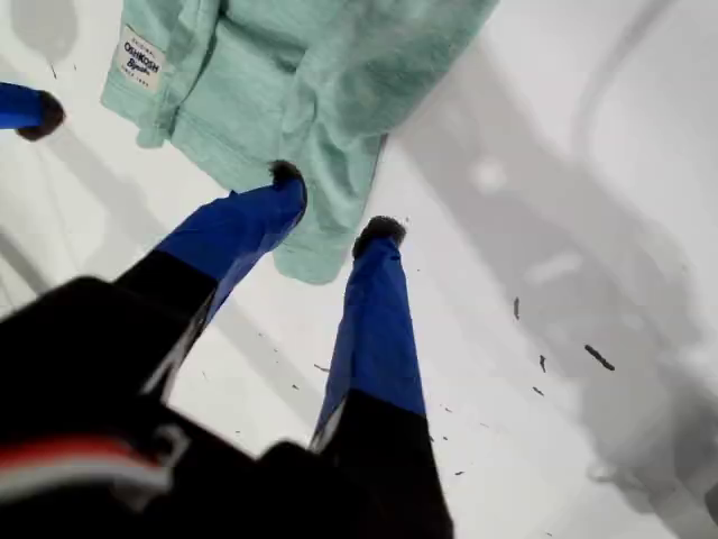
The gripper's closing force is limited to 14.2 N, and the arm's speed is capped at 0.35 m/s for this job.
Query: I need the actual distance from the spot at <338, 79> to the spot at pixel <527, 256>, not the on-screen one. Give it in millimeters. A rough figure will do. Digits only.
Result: 112
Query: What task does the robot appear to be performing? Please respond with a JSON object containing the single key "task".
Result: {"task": "handling a garment on a white surface"}
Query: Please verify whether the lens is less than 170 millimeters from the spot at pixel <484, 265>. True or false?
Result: false
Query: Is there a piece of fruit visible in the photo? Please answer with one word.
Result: No
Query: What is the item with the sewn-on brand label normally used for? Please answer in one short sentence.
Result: It is normally worn as clothing.
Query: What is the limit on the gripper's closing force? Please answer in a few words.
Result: 14.2 N
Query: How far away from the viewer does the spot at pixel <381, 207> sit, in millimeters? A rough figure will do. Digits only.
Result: 265
